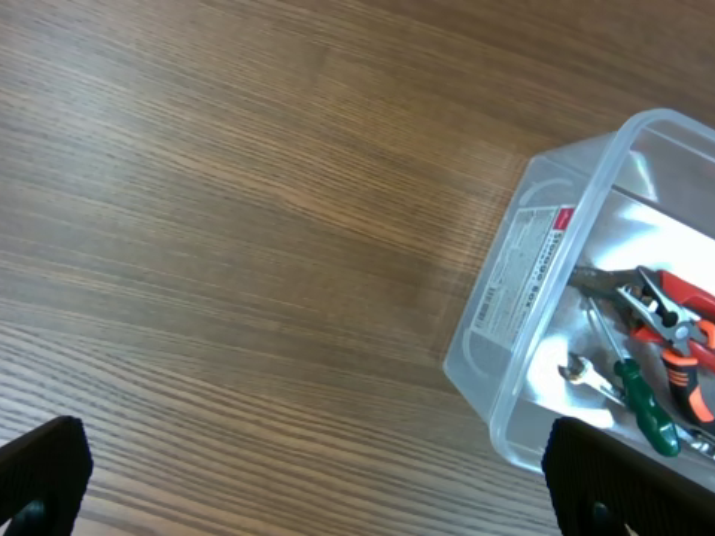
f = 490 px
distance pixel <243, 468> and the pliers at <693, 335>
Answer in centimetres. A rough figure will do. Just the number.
32

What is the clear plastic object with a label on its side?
It is a clear plastic storage bin holding some hand tools.

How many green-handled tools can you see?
Just one.

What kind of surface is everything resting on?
A brown wood-grain surface.

